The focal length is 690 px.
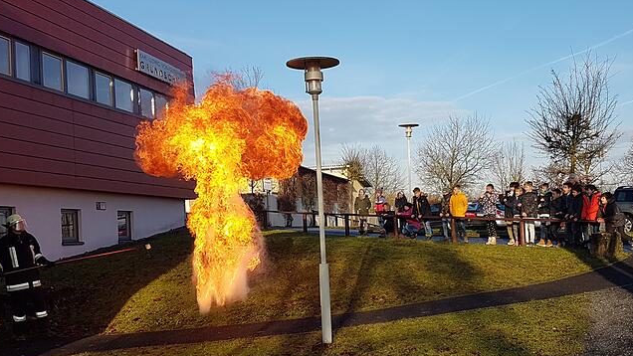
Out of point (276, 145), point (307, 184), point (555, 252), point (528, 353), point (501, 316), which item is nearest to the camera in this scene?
point (528, 353)

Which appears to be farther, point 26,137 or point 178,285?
point 26,137

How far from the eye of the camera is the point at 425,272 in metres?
14.4

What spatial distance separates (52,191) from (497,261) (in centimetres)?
1145

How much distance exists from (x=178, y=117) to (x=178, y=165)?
97 centimetres

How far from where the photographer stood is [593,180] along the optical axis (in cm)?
2706

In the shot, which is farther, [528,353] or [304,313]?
[304,313]

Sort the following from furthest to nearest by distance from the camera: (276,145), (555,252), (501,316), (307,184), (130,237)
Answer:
(307,184) → (130,237) → (555,252) → (276,145) → (501,316)

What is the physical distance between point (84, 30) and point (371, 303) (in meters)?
12.6

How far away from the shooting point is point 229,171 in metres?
12.3

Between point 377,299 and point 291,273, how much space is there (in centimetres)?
266

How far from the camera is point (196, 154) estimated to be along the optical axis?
12149 mm

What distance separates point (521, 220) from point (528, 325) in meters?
8.55

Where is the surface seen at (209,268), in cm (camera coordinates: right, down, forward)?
(-196, 167, 1261)

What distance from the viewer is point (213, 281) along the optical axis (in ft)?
41.6

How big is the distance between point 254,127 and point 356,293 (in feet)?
12.0

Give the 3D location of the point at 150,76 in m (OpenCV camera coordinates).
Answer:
(-5.74, -3.53, 23.68)

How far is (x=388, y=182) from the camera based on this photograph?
6341 centimetres

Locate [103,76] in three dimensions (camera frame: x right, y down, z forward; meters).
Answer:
(-6.57, -3.14, 21.01)

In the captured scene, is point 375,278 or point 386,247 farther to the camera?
point 386,247

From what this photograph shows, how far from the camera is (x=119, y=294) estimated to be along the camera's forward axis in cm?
1412

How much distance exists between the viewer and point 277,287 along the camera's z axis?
536 inches

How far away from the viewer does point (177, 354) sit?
960 cm
